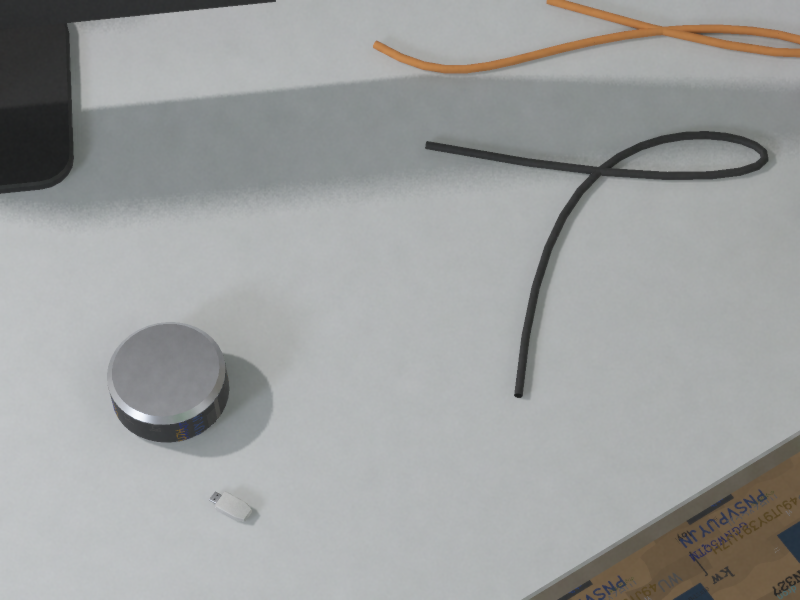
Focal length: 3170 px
Operator: From this vantage point, how far off is the spot at pixel (x=694, y=8)? Report lengths in feet. Reply in plain English.
Robot: Maybe 8.0 feet.
Operator: Range to the plug at (x=231, y=506)? Report lengths in feet. Reply in plain English.
Robot: It's 7.3 feet away.
Operator: For this image, is the can at (x=168, y=382) less than 3 feet away from the camera? (Y/N)
Robot: N
Operator: what is distance of the spot at pixel (x=352, y=309) to the camera
Report lengths in feet. Reply in plain English.
Robot: 7.6 feet or so.
